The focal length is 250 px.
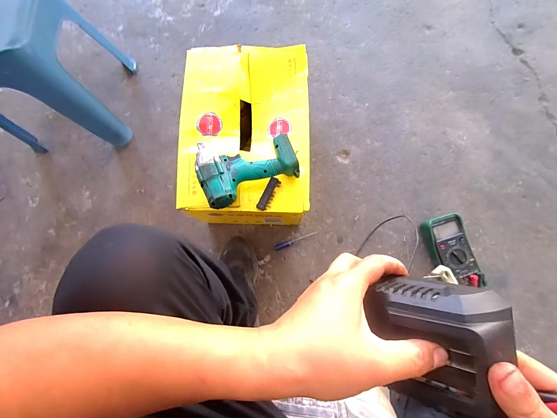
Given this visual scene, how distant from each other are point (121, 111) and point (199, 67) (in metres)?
0.385

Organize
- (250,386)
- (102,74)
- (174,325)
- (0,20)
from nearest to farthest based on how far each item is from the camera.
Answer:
(250,386) < (174,325) < (0,20) < (102,74)

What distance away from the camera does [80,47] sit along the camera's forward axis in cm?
83.7

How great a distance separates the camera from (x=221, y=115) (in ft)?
1.865

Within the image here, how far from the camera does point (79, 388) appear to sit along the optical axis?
159 mm

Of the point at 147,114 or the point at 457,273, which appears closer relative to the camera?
the point at 457,273

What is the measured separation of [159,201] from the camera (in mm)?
723

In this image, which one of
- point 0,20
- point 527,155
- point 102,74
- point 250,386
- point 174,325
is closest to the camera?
point 250,386

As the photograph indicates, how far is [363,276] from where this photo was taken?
0.212m

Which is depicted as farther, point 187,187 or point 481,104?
point 481,104

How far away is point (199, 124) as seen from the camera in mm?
561

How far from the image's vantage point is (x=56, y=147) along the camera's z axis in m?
0.765

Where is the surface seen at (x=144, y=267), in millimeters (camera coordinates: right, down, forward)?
(-132, 58, 245)

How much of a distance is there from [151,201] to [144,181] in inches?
2.64

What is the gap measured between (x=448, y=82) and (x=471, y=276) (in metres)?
0.599

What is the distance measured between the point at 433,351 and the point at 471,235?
671mm

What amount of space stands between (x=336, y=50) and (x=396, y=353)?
90.9cm

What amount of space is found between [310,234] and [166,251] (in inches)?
19.21

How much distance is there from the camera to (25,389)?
0.149 metres

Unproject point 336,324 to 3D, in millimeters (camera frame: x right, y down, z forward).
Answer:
(42, 83, 179)

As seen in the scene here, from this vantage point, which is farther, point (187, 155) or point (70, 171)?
point (70, 171)

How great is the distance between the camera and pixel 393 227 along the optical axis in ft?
2.326

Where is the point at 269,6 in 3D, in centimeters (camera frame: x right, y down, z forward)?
(-3.2, -71.1, 87.6)
